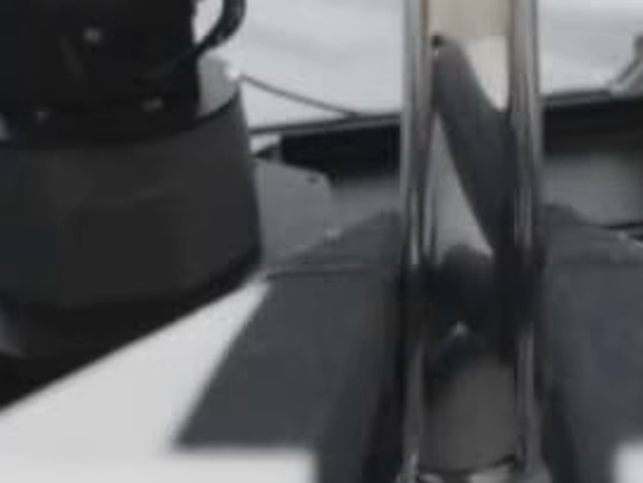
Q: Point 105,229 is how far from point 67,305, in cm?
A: 4.3 centimeters
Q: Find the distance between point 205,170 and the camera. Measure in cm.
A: 65.2 centimeters
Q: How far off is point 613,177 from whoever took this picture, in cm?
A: 79.3 centimeters
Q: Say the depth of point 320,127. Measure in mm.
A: 839 millimeters
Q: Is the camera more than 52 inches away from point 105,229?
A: no
